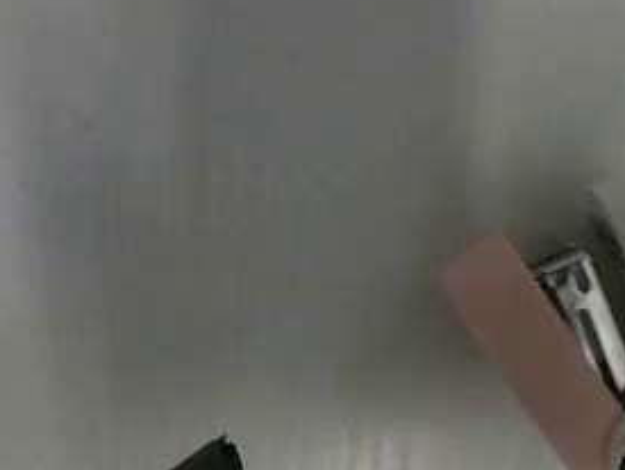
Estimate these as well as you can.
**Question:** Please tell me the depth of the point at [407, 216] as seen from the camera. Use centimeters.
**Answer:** 18.7 cm

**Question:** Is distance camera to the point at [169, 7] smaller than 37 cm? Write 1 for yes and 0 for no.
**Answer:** 1

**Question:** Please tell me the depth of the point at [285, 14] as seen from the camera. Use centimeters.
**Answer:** 18.3 cm

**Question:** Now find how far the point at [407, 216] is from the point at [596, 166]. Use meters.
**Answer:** 0.041 m

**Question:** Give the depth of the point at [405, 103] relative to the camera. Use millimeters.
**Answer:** 184 mm

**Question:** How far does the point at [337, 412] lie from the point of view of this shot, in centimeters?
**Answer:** 19.3 cm

